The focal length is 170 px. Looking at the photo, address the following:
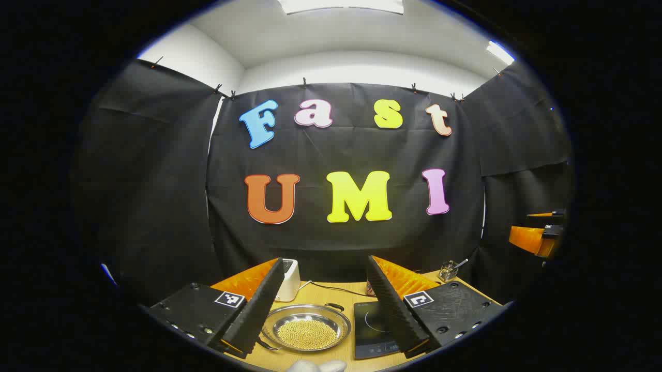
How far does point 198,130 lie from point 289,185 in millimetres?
672

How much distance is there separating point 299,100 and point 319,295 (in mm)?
1115

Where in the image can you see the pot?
(306,326)

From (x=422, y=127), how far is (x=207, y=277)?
62.77 inches

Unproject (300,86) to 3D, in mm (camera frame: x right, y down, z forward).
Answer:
(-173, -704, 805)

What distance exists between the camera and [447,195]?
0.757 meters

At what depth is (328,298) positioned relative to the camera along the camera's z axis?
1.774 feet

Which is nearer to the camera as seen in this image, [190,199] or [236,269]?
[190,199]

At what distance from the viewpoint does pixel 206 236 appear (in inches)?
27.61

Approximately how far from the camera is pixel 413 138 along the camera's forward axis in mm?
782

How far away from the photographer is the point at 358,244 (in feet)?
2.498

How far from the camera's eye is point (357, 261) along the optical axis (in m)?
0.755

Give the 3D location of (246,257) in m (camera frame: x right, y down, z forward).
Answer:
(-0.456, 0.427, 0.761)

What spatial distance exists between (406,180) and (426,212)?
23.0 centimetres

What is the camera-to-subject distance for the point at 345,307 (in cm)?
47.7

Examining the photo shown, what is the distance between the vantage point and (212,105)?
72.1cm

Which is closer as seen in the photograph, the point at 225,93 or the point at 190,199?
the point at 190,199
